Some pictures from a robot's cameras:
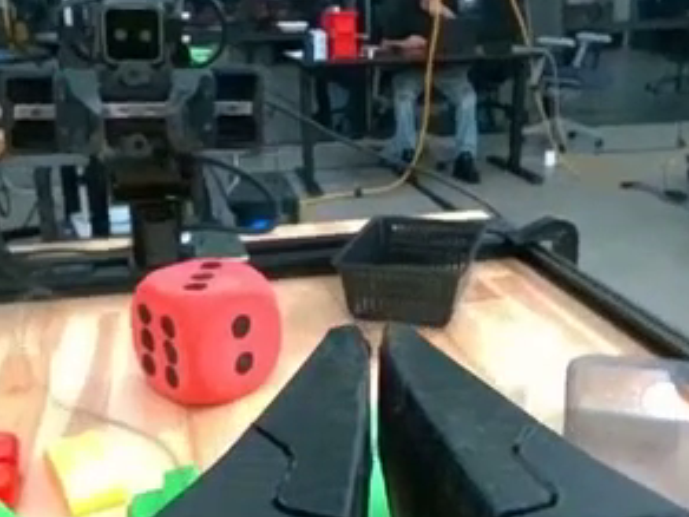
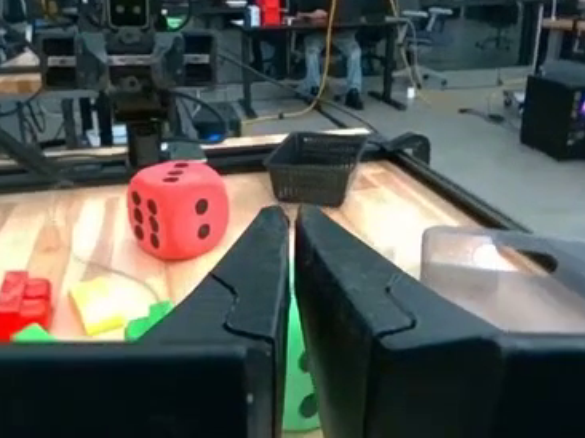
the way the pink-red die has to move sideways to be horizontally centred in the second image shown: right.
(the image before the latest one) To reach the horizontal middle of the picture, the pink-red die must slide right.
